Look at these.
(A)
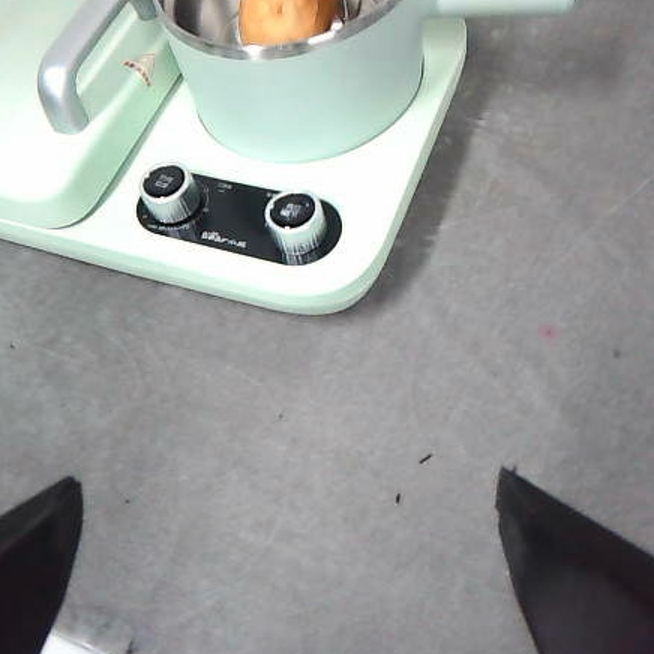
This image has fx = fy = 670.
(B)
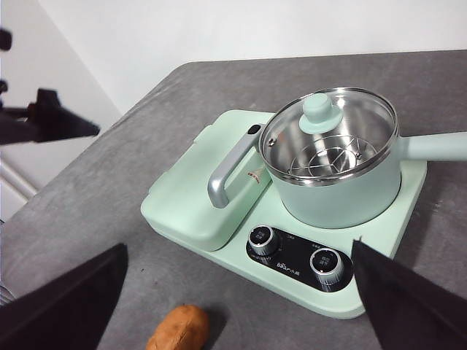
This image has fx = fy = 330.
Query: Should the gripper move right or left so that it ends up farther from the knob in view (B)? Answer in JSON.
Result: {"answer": "left"}
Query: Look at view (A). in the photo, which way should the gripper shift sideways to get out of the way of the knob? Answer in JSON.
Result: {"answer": "right"}
